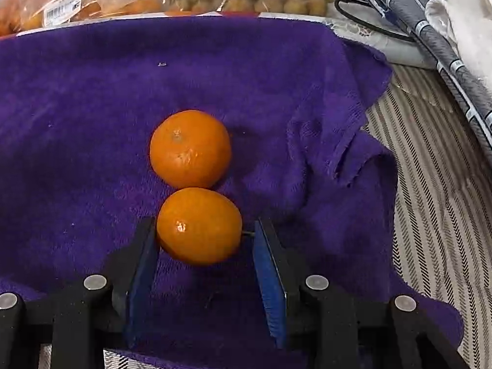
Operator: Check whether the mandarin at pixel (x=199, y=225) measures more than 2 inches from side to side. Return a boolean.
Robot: False
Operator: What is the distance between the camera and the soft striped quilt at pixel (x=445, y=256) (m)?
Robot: Estimated at 0.115 meters.
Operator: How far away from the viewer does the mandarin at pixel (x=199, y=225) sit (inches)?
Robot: Roughly 4.0 inches.
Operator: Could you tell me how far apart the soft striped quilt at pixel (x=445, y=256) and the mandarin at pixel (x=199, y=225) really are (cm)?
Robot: Just about 13.4 centimeters.
